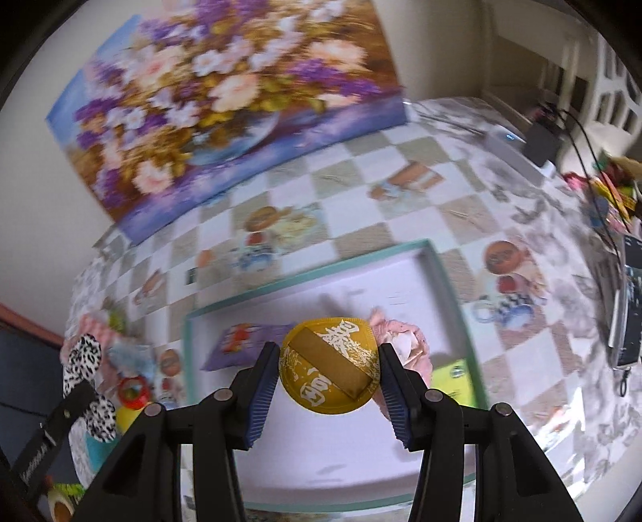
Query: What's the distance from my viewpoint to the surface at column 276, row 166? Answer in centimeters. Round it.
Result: 37
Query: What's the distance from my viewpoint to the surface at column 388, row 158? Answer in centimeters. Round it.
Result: 31
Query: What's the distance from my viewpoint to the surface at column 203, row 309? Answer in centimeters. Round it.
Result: 26
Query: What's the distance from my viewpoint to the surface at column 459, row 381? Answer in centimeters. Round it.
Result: 17
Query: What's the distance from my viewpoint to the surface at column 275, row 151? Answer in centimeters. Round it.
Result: 35
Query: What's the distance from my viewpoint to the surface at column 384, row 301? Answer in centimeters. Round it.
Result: 24
